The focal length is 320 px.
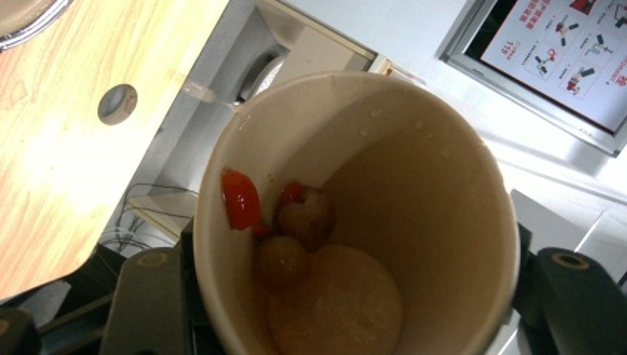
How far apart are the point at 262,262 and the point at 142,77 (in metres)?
0.319

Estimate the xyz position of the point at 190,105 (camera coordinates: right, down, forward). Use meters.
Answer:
(-0.594, -0.347, 1.554)

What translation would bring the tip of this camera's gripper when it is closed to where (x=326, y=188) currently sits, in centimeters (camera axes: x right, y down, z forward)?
(-0.3, -0.1, 3.6)

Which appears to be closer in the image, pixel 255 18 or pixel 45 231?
pixel 45 231

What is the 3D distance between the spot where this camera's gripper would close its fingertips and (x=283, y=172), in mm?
24

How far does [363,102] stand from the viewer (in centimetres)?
10.6

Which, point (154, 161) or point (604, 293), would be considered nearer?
point (604, 293)

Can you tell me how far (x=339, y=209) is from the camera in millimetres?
156

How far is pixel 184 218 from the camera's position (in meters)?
1.656

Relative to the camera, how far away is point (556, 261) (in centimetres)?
6.6

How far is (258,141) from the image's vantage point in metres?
0.094

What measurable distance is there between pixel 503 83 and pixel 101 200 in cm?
143.7

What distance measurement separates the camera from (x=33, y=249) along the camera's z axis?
35.0 centimetres

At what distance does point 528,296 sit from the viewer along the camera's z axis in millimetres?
69

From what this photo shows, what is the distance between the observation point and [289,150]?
0.378 ft

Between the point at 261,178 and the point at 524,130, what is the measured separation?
1.517 meters

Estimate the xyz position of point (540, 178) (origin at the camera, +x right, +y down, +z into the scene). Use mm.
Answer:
(1118, 5, 1565)

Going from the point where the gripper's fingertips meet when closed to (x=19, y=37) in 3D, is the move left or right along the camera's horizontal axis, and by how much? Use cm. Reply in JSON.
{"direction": "left", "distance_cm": 10.8}

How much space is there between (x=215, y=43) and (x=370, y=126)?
5.013ft

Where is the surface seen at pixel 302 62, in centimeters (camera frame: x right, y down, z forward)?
(-4.7, -52.1, 146.1)

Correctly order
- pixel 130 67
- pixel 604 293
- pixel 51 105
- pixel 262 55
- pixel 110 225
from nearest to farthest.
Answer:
pixel 604 293 < pixel 51 105 < pixel 130 67 < pixel 110 225 < pixel 262 55

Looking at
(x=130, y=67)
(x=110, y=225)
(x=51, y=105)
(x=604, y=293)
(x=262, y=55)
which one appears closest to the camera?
(x=604, y=293)

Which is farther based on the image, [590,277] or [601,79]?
[601,79]

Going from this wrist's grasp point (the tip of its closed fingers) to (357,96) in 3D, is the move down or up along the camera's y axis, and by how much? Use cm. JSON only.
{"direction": "up", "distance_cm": 3.3}

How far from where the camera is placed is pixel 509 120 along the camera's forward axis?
132.4 centimetres

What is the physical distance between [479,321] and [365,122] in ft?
0.232

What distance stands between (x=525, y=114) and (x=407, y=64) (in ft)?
1.724
